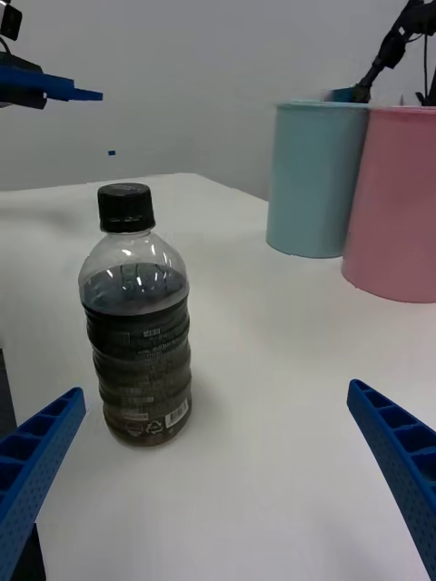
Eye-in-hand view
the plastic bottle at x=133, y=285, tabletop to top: 18.1 cm
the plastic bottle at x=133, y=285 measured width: 6.3 cm
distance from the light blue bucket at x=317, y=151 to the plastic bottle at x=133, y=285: 39.7 cm
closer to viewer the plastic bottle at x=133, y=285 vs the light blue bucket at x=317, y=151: the plastic bottle
